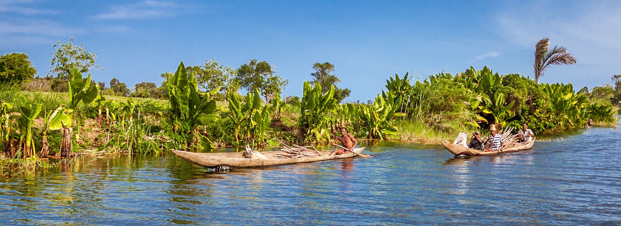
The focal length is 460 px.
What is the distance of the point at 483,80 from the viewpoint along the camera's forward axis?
81.6ft

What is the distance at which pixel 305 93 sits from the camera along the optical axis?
1786cm

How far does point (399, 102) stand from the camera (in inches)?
839

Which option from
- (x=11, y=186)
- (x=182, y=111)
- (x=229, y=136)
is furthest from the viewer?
(x=229, y=136)

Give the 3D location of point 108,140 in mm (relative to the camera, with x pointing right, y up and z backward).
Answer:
(-5889, -817, -13359)

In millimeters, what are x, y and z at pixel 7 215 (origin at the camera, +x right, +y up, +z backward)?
(-4295, -1450, -6480)

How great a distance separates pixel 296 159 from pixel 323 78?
1902 inches

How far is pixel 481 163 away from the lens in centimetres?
1261

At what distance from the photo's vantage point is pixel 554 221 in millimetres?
6570

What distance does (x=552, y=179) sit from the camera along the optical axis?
10.0 metres

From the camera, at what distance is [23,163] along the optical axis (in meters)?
10.4

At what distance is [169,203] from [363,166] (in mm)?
5893

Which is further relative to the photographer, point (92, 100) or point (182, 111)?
point (182, 111)

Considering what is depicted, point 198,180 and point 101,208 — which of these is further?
point 198,180

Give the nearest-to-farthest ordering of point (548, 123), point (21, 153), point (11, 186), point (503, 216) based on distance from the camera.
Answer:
point (503, 216) → point (11, 186) → point (21, 153) → point (548, 123)

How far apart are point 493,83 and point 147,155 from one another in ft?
61.7

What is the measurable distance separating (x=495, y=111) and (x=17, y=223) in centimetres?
2203

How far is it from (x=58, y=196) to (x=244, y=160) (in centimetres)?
408

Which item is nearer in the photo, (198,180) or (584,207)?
(584,207)

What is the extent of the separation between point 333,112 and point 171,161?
7970mm

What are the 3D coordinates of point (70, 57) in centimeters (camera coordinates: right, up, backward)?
(-1625, 375, -3095)

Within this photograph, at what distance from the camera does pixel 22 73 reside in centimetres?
2769

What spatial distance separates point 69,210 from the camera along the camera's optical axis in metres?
6.78
